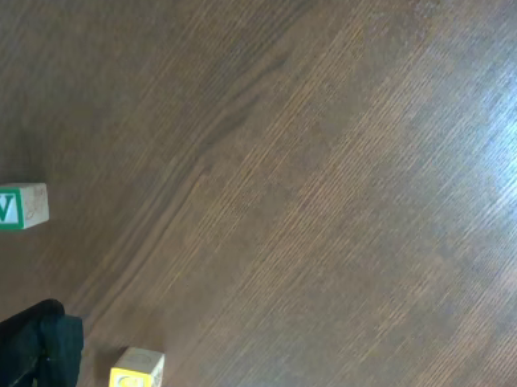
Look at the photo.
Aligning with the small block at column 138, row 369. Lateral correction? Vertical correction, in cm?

10.5 centimeters to the left; 19.4 centimeters down

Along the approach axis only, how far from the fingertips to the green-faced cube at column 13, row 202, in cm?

19.4 centimeters

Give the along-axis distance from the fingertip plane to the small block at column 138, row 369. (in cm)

15.4 centimeters

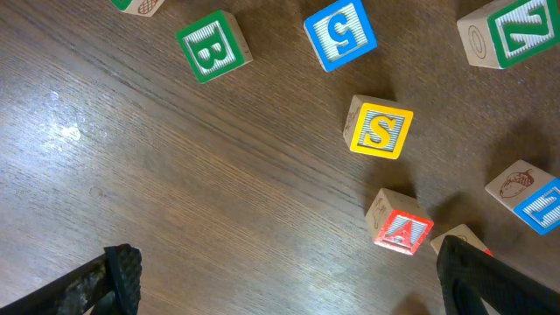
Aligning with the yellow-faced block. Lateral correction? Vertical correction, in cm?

5.7 centimeters to the right; 1.8 centimeters up

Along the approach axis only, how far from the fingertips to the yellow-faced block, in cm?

8.5 centimeters

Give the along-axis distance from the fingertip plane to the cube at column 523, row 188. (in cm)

8.2 centimeters

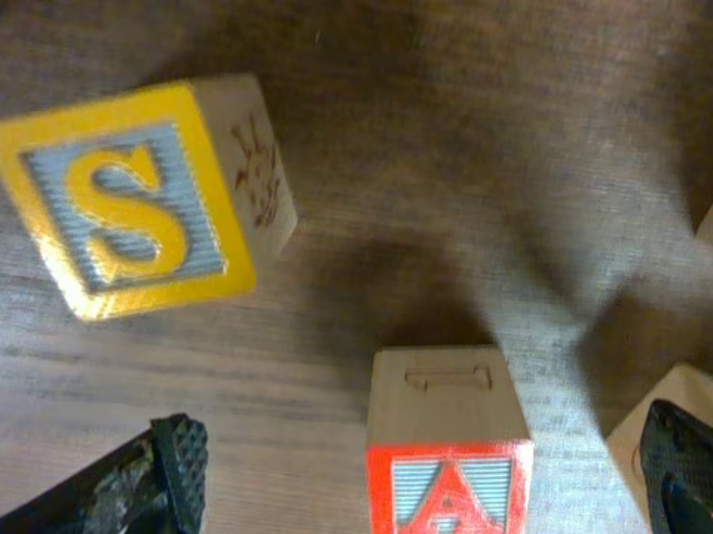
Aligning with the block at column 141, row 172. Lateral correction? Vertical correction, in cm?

3.5 centimeters to the left; 5.5 centimeters up

